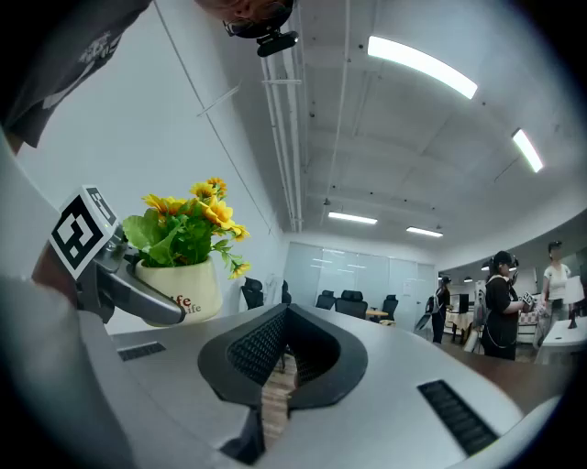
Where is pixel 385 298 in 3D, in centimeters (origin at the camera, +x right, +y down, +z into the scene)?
(285.2, 192.0, 355.9)

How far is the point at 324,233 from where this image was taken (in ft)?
14.771

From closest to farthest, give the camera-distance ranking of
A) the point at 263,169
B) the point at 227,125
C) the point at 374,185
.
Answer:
the point at 227,125, the point at 263,169, the point at 374,185

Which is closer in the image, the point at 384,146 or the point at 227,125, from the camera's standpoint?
the point at 227,125

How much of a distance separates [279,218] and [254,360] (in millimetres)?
3565

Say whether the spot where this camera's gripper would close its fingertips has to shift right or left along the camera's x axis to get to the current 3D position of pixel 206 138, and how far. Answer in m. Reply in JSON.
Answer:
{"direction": "left", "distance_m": 0.689}

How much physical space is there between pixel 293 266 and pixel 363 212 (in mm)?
2854

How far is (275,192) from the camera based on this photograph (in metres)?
2.920

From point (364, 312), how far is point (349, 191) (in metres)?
3.196

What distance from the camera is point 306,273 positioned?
159.15 inches

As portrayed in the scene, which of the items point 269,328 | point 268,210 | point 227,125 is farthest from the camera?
point 268,210

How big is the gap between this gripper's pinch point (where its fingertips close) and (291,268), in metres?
4.116

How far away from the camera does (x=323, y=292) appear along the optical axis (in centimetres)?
347.7

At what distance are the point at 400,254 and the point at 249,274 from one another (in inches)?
189.85

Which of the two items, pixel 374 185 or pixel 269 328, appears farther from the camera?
pixel 374 185

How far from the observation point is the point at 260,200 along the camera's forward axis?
223.3 centimetres

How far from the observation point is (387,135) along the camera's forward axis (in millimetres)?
1971

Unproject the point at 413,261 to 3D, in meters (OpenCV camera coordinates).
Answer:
(4.238, 0.907, 3.910)

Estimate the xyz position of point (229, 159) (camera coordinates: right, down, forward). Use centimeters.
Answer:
(-65.0, -78.6, 124.6)

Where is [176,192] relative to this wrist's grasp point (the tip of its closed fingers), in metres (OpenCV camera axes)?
(-0.785, -0.347, 0.647)

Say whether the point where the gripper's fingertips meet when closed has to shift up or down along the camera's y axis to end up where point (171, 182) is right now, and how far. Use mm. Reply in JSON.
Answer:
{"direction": "up", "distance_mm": 398}

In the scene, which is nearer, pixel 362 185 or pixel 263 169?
pixel 263 169

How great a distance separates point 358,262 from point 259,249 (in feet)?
10.409

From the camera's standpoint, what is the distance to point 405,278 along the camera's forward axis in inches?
146.27

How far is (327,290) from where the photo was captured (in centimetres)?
343.3

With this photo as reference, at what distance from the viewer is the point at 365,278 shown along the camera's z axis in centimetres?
385.8

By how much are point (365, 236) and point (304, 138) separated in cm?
373.8
